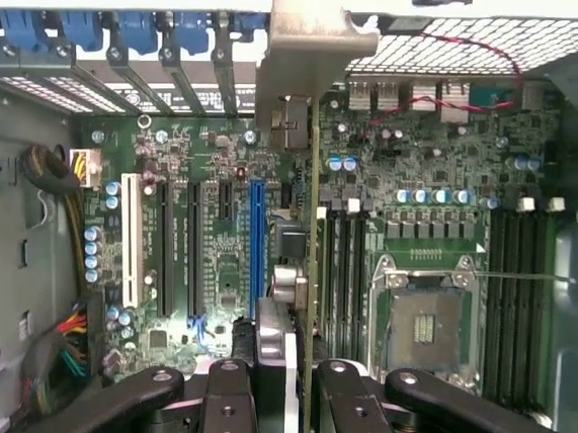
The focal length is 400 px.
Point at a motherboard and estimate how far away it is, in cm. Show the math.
Pixel: (198, 206)
Endpoints: (87, 229), (542, 239)
Span in pixels = √((542 − 87)² + (239 − 229)²) = 455 px
Real span ≈ 30.5 cm
Distance = focal length × real span / span in pixels = 400 × 30.5 / 455 = 26.8 cm
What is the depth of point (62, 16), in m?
0.14
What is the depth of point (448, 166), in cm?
26.8
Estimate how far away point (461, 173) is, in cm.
26.8
